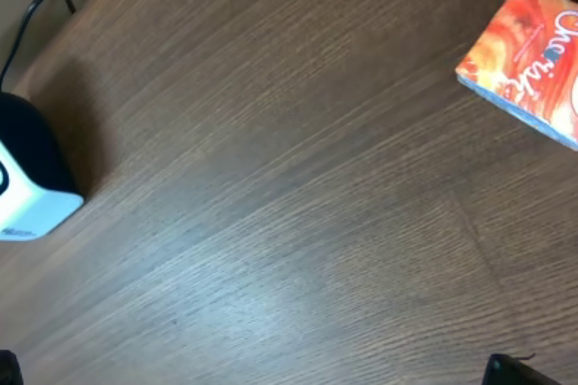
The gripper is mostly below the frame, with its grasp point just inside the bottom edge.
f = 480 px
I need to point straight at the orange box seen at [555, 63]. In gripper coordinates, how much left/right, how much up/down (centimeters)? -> 13.8cm right, 3.8cm up
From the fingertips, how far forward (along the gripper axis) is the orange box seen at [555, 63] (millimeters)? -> 153mm
